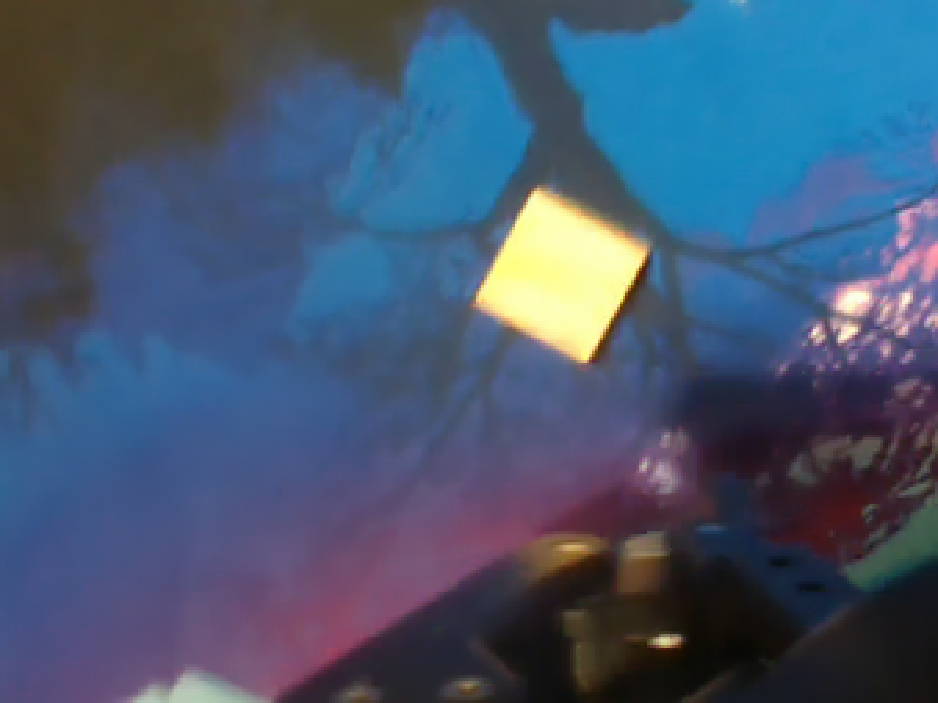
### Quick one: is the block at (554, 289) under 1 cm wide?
No.

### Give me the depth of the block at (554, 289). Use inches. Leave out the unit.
11.3

